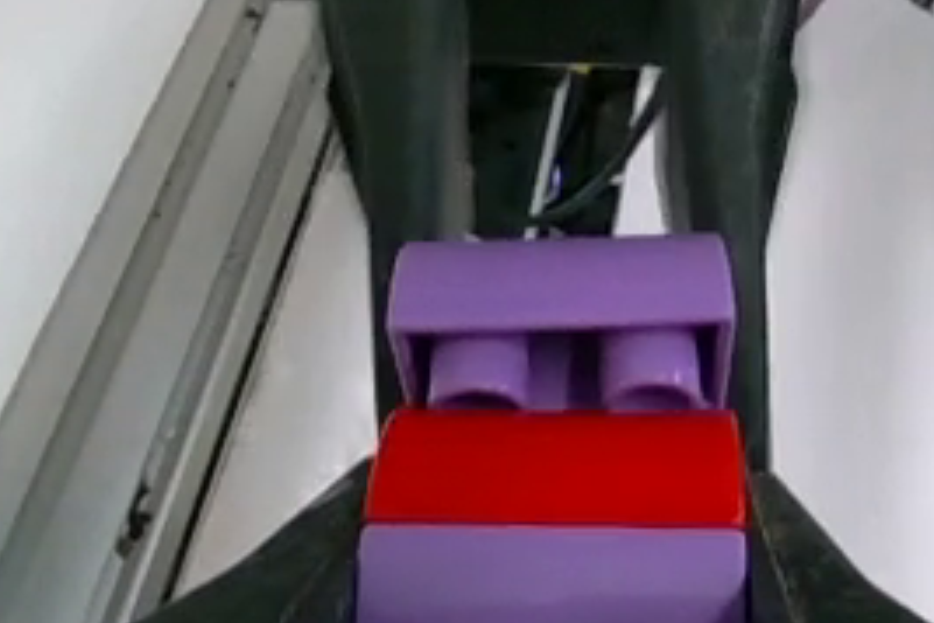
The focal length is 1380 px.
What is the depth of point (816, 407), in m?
0.625
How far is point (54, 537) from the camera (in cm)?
41.4
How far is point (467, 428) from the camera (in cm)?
12.2
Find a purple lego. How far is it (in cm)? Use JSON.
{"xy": [554, 323], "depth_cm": 12.8}
